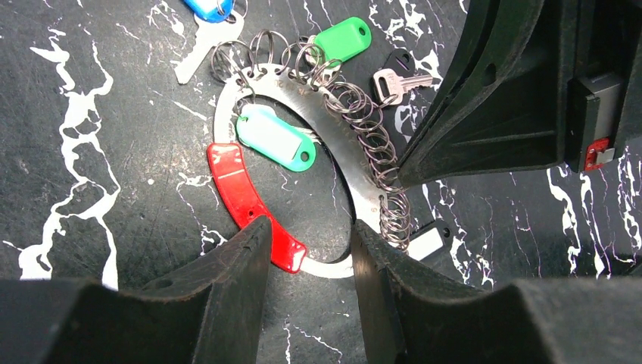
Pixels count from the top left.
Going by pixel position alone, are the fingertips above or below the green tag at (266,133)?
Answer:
below
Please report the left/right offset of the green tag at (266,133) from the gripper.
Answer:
25 mm left
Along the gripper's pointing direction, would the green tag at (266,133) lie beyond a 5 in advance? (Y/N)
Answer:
N
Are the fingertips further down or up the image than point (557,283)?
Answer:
up
